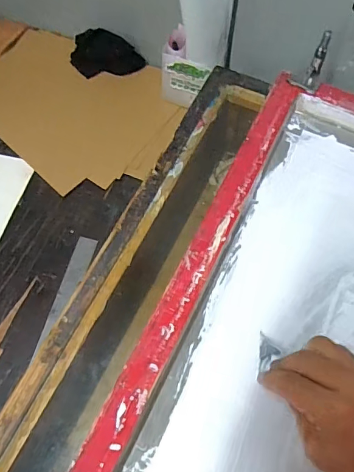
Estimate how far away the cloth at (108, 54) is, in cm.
78.0
